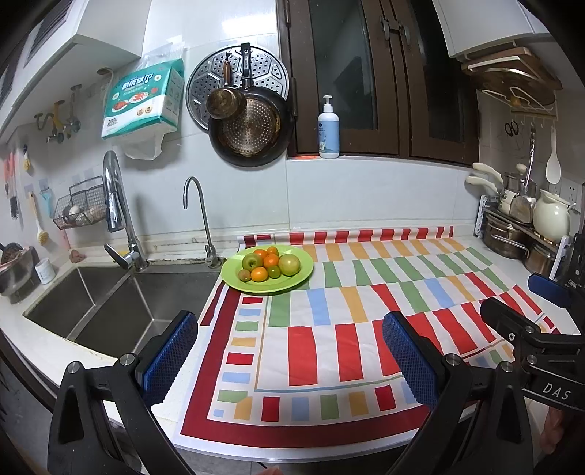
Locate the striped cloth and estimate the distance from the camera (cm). x=351, y=322, 36.8 cm
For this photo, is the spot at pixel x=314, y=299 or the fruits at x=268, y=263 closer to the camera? The spot at pixel x=314, y=299.
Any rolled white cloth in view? No.
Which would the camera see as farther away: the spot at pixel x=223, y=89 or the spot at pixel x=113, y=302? The spot at pixel x=113, y=302.
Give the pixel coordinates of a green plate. x=304, y=272
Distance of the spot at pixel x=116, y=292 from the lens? 50.5 cm.
